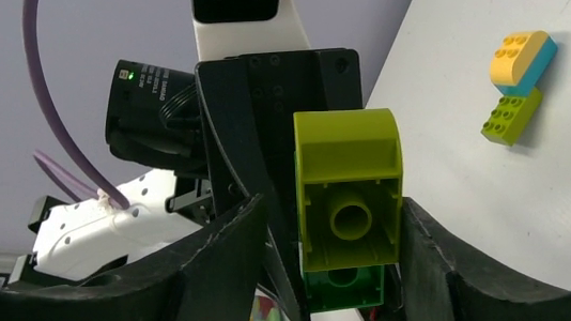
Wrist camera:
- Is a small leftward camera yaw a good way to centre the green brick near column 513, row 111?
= no
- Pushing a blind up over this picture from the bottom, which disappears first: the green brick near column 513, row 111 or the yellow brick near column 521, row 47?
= the green brick
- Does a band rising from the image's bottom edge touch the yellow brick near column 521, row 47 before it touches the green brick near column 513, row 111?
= no
